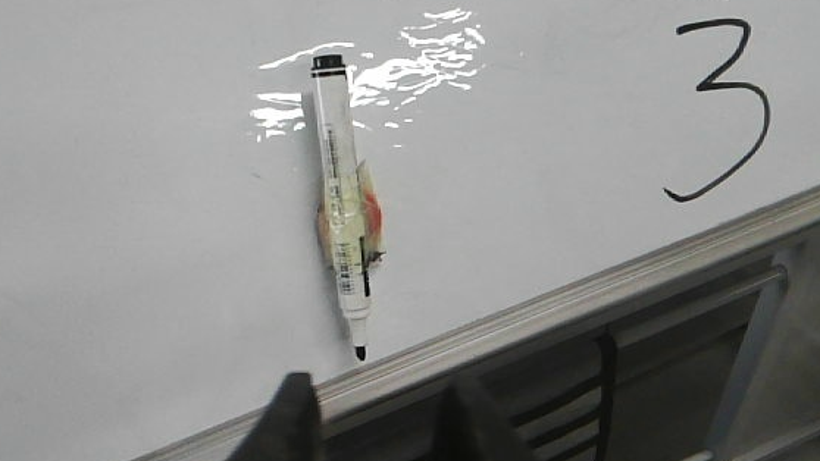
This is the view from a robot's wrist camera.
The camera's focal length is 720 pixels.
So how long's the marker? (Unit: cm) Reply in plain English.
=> Estimated 14 centimetres.
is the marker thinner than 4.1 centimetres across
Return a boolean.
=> True
